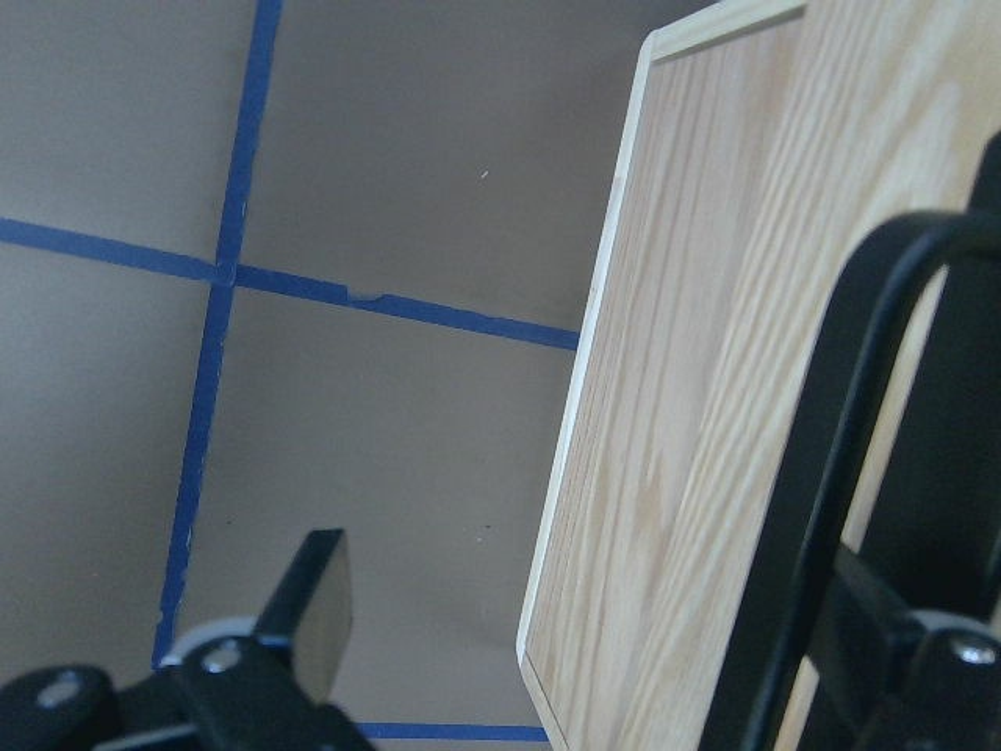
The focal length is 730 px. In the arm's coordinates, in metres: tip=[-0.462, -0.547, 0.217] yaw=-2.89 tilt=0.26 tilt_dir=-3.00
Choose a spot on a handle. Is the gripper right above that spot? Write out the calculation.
Handle: at (814, 518)
Going straight down, the gripper lands at: (434, 355)
Offset right in the picture: about 0.033 m
Offset up in the picture: about 0.019 m (measured in the arm's xy plane; from this camera angle, the point appears below the landing spot)
Picture right, in the arm's axes = (cos(yaw), sin(yaw)) = (cos(-2.89), sin(-2.89)) = (-0.969, -0.249)
Picture up, in the arm's axes = (-sin(yaw), cos(yaw)) = (0.249, -0.969)
Move = offset right * picture right + offset up * picture up = 0.033 * (-0.969, -0.249) + 0.019 * (0.249, -0.969) = (-0.027, -0.027) m
Target = tip + move = (-0.462, -0.547) + (-0.027, -0.027) = (-0.489, -0.574) m
Distance to move = sqrt((-0.027)^2 + (-0.027)^2) = 0.038 m
Lined up (within 0.02 m)? 0.038 >= 0.02, so no
